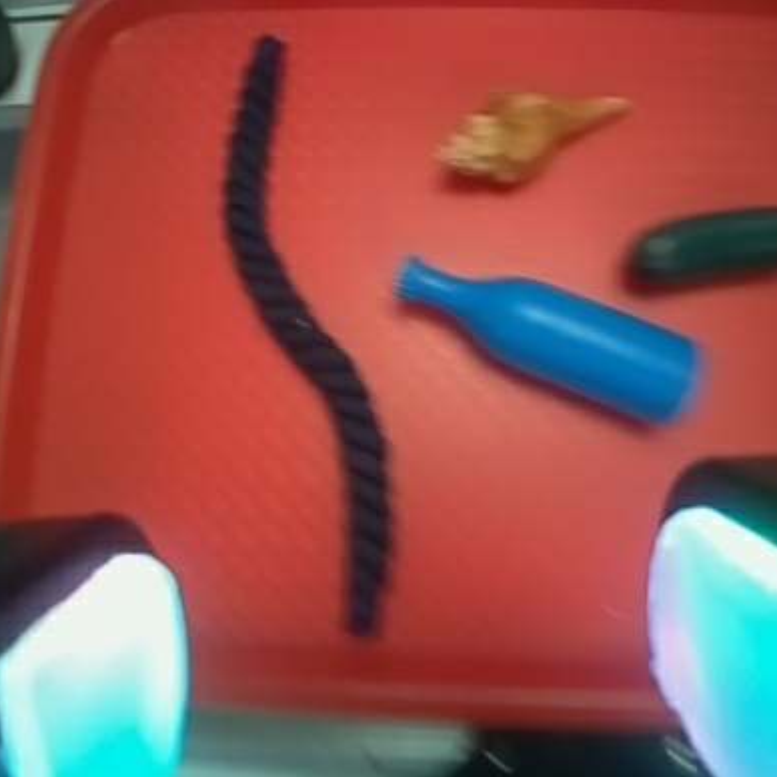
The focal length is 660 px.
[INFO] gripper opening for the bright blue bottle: 3.1 centimeters
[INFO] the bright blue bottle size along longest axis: 11.0 centimeters
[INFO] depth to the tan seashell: 24.5 centimeters
